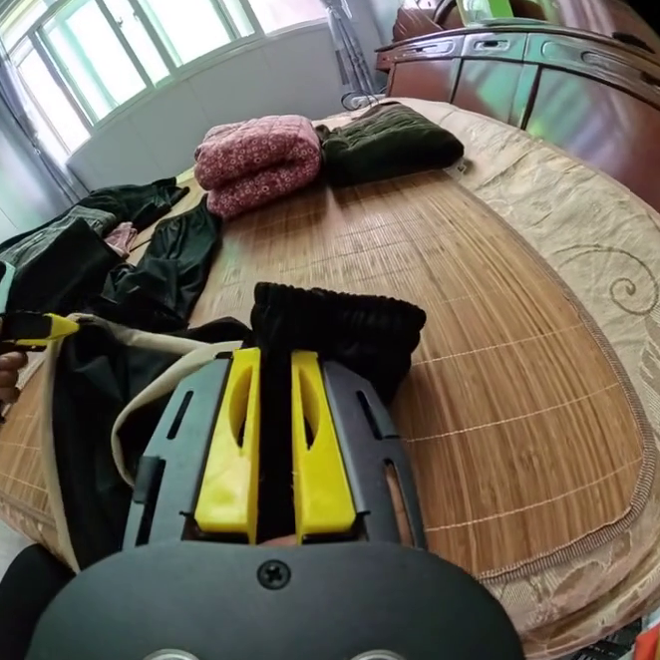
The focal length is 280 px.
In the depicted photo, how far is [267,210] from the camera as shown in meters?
0.640

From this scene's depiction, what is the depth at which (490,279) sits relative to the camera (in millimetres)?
331

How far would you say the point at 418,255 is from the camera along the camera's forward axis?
39.6cm

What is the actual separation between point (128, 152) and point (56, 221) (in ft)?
5.760

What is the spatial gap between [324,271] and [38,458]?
24.09 inches

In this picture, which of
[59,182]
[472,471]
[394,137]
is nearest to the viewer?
[472,471]

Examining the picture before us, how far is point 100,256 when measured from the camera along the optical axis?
631 mm

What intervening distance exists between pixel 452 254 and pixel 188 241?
57.2 centimetres

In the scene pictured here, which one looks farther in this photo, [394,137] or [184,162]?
[184,162]

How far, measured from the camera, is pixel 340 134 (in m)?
0.736

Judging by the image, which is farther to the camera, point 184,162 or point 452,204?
point 184,162

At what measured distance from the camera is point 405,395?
25.8 centimetres

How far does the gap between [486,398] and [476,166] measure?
0.544 meters

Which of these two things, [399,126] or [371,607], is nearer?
[371,607]

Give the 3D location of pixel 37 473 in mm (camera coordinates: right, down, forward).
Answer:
(-491, 234, 253)

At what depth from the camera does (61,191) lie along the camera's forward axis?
5.649 feet

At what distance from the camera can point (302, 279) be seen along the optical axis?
0.418m

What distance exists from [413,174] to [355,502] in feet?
2.288

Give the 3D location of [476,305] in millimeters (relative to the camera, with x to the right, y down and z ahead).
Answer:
(172, -31, 310)

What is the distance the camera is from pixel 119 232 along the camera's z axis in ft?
2.595

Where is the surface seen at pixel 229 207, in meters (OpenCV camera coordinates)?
(-0.235, -0.308, 0.627)

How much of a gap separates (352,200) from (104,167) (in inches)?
109.78

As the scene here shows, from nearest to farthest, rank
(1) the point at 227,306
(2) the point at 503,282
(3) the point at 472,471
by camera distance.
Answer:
1. (3) the point at 472,471
2. (2) the point at 503,282
3. (1) the point at 227,306
